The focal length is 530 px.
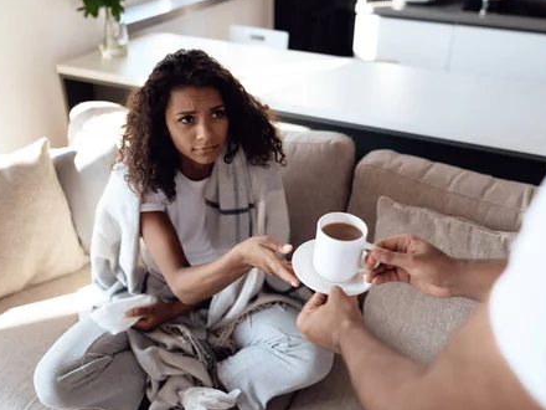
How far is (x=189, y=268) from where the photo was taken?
4.15 feet

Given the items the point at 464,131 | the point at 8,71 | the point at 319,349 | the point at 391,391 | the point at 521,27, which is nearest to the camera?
the point at 391,391

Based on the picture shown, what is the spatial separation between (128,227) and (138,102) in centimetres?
31

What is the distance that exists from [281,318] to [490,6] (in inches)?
106

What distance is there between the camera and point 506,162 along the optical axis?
166 cm

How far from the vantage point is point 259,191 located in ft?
4.70

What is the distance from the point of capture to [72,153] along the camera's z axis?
1.72 m

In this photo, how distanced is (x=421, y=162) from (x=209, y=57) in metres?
0.65

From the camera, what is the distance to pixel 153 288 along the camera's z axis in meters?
1.47

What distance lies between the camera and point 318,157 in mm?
1521

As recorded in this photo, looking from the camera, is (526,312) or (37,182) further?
(37,182)

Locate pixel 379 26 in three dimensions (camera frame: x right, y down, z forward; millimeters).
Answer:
(645, -1083, 3216)

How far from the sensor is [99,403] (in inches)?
48.2

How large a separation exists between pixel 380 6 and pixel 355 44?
0.32m

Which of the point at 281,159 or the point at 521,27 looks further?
the point at 521,27

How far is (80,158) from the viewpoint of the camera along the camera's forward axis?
1.70 meters

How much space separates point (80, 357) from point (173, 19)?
213cm

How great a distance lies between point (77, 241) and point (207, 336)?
1.94 feet

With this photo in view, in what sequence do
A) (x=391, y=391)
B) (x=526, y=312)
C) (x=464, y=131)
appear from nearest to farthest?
(x=526, y=312)
(x=391, y=391)
(x=464, y=131)

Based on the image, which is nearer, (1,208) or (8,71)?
(1,208)

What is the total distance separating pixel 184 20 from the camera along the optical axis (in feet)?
9.81

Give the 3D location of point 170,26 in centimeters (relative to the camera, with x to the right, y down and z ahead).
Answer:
(-55, -96, 291)

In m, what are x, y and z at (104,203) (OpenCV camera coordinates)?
(-0.43, 0.00, 1.37)
